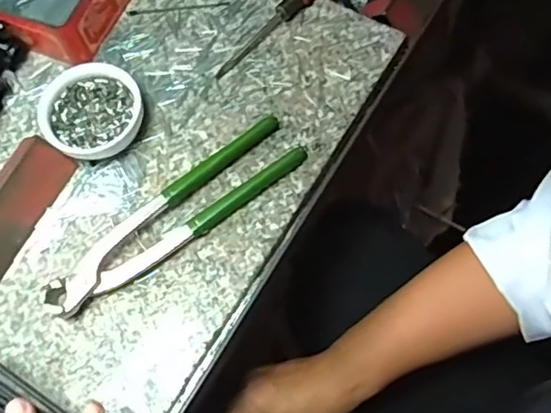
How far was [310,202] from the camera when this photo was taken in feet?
1.38

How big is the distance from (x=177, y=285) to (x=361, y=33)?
0.24 metres

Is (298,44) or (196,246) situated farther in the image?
(298,44)

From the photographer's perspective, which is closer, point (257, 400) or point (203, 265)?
point (203, 265)

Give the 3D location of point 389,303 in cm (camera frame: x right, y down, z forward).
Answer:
(8.9, 7.6, 45.8)

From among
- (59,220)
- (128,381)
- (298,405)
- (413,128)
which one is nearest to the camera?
(128,381)

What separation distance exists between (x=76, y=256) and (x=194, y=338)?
103 mm

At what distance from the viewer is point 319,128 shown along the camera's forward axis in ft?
1.43

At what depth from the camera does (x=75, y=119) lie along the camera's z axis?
17.07 inches

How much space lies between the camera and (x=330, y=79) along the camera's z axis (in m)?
0.45

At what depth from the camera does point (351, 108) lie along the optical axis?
1.449ft

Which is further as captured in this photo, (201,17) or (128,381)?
(201,17)

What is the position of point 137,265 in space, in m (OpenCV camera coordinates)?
(-0.094, 0.040, 0.401)

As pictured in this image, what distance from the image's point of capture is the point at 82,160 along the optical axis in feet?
1.40

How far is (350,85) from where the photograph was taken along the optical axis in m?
0.45

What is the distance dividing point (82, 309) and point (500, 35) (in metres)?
1.04

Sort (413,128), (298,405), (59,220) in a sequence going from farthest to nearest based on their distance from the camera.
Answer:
(413,128) > (298,405) > (59,220)

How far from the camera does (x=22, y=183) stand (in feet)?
1.35

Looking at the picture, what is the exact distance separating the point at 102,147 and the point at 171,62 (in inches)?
3.68

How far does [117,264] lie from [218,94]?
150 millimetres

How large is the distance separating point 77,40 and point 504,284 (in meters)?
0.35

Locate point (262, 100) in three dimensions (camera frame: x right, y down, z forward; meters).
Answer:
(-0.010, -0.081, 0.447)

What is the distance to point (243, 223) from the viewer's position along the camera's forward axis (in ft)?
1.34
